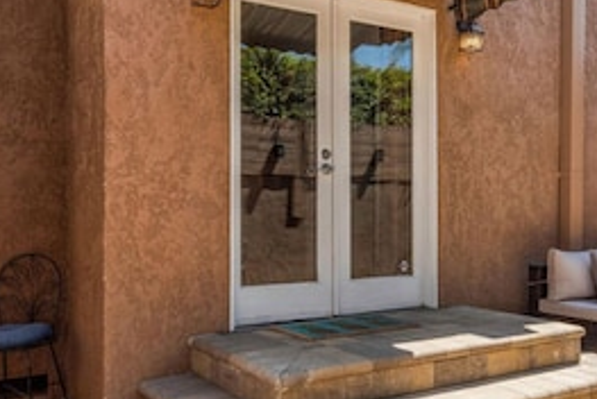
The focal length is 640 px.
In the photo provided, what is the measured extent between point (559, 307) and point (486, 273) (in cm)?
74

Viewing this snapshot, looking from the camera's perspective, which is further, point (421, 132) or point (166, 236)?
point (421, 132)

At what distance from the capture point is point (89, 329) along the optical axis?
427cm

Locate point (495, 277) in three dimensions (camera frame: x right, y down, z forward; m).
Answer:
(1.82, 0.72, 5.80)

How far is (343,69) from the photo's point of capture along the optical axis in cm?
498

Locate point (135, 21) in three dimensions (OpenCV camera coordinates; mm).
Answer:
(-1034, -1133, 4055)

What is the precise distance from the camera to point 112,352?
399 cm

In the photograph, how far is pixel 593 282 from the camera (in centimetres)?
591

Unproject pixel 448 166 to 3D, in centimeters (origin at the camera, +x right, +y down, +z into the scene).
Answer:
(130, -28, 546)

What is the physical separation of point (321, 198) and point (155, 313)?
5.00ft

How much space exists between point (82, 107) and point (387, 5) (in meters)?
2.53

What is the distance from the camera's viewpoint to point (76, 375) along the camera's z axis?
4.60m

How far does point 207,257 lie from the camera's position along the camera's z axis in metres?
4.32

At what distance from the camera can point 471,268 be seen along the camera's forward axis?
18.5 ft

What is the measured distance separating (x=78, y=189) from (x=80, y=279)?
0.64 metres

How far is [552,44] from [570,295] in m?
2.47

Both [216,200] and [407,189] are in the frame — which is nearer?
[216,200]

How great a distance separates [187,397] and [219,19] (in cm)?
249

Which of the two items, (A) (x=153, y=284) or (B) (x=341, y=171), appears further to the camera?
(B) (x=341, y=171)

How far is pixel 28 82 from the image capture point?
4740 mm

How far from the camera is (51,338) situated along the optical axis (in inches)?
171
